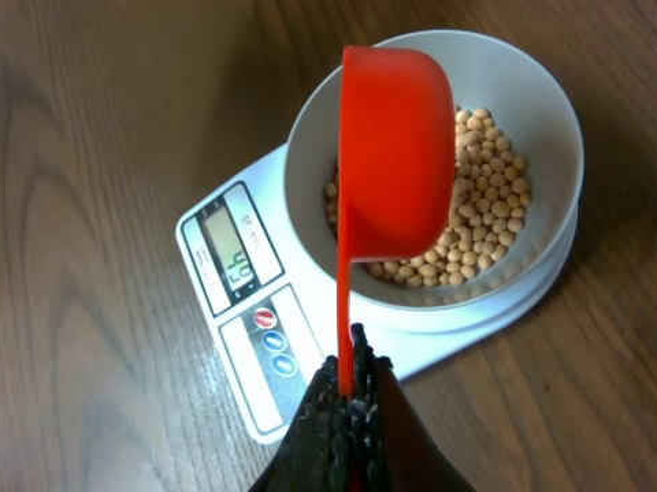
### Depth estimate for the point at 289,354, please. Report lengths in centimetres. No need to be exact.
25 cm

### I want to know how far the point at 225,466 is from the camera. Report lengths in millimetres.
264 mm

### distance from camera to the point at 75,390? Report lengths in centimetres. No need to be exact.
31 cm

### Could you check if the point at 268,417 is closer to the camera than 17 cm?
No

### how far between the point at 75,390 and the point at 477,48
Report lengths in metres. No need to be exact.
0.32 m

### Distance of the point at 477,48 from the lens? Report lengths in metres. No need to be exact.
0.18 m

